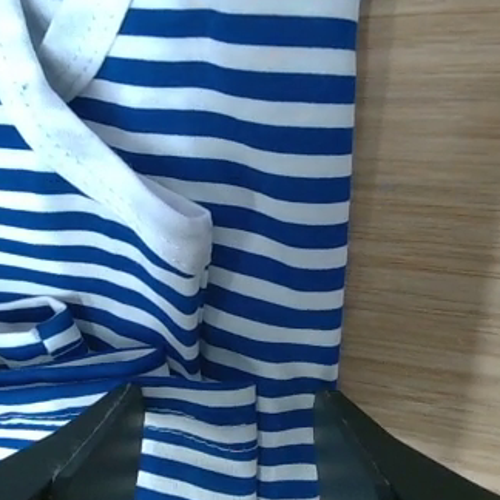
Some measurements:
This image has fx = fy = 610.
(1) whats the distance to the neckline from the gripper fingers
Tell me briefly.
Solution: Measured at the fingertips, my distance to the neckline is 49 millimetres.
